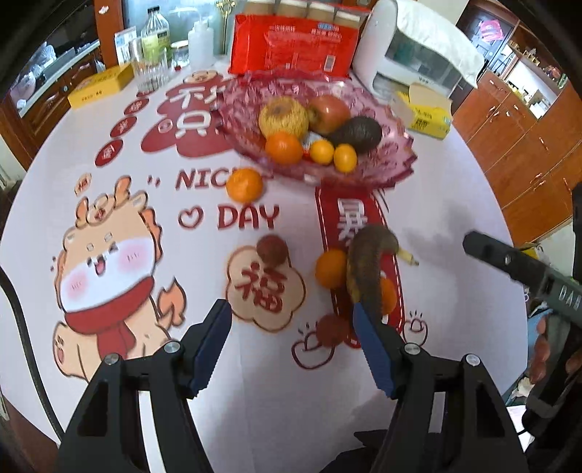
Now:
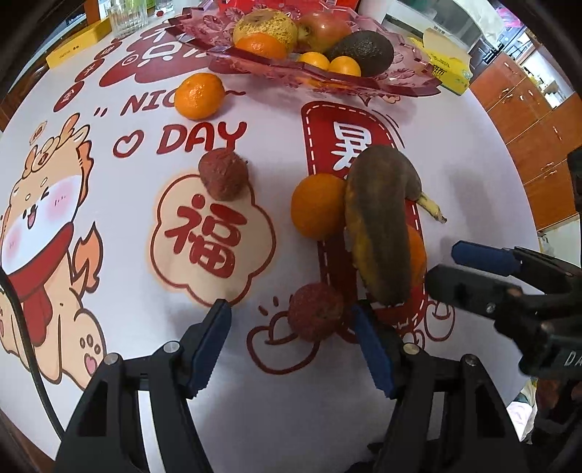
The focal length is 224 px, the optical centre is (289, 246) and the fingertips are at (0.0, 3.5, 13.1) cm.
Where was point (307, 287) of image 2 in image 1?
[325, 316]
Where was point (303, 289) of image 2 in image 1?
[323, 317]
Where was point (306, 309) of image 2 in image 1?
[325, 328]
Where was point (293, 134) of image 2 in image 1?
[310, 213]
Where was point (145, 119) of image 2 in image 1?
[200, 197]
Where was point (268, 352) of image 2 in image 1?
[305, 356]
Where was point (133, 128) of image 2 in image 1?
[191, 203]
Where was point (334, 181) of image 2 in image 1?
[340, 255]
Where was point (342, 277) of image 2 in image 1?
[345, 310]
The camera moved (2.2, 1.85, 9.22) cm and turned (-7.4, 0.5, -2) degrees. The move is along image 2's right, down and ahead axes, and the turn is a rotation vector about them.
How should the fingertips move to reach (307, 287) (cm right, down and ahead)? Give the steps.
Same point in image 1: (325, 316)
Lens distortion: too large to triangulate
Estimated depth ≈ 12.0 cm
Right of the camera = (x − centre x) × depth / focal length = (307 − 289) × 12.0 / 224 = 1.0 cm
Down from the camera = (y − centre y) × depth / focal length = (287 − 246) × 12.0 / 224 = 2.2 cm
Offset = (right, down, depth) − fingertips = (1.0, 2.2, 12.0) − (0.0, 3.5, 13.1) = (1.0, -1.3, -1.1) cm
Between the fingers? maybe
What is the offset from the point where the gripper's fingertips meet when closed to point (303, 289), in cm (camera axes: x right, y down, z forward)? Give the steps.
Same point in image 1: (323, 317)
Lens distortion: too large to triangulate
Estimated depth ≈ 12.0 cm
Right of the camera = (x − centre x) × depth / focal length = (303 − 289) × 12.0 / 224 = 0.8 cm
Down from the camera = (y − centre y) × depth / focal length = (289 − 246) × 12.0 / 224 = 2.3 cm
Offset = (right, down, depth) − fingertips = (0.8, 2.3, 12.0) − (0.0, 3.5, 13.1) = (0.8, -1.2, -1.1) cm
Between the fingers? maybe
